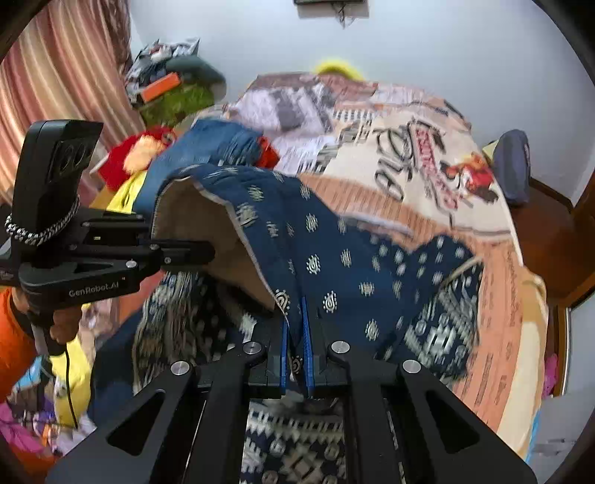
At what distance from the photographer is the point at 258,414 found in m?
0.147

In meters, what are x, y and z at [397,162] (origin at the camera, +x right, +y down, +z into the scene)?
(0.198, -0.156, 0.373)

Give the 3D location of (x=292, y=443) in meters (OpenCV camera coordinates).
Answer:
(0.001, 0.154, 0.131)

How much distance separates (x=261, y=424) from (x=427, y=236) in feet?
1.035

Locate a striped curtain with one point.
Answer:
[56, 75]

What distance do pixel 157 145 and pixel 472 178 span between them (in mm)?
898

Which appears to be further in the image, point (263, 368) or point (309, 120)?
point (309, 120)

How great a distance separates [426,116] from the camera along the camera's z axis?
45.8cm

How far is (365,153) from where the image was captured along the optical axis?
1.269 feet

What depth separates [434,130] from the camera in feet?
1.436

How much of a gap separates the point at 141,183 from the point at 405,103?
0.764m

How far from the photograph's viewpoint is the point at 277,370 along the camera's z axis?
0.070m

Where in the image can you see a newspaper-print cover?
(409, 156)

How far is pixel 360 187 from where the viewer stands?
34.4 centimetres

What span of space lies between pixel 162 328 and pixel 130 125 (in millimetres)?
1874

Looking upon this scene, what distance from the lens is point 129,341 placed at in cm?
21.3

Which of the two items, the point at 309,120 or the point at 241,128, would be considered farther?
the point at 309,120

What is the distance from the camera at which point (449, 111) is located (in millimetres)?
491

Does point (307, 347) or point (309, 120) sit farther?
point (309, 120)
